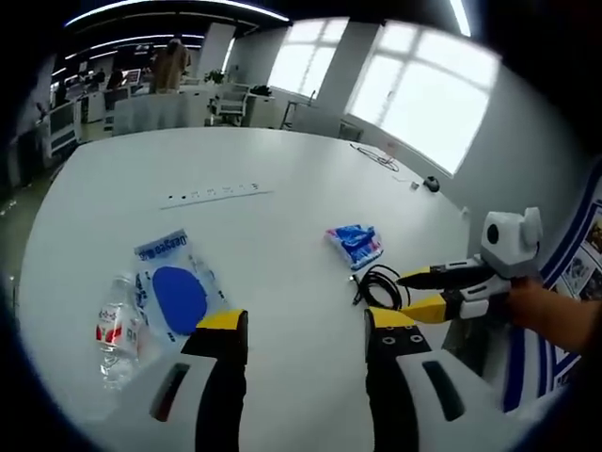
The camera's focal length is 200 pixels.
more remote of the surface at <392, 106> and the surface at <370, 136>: surface at <370, 136>
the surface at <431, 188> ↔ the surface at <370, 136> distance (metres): 1.40
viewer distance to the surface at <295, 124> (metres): 1.50
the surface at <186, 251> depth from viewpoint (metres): 0.28
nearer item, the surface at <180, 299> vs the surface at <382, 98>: surface at <180, 299>
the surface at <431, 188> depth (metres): 1.33
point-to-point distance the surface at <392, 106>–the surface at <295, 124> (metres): 1.49
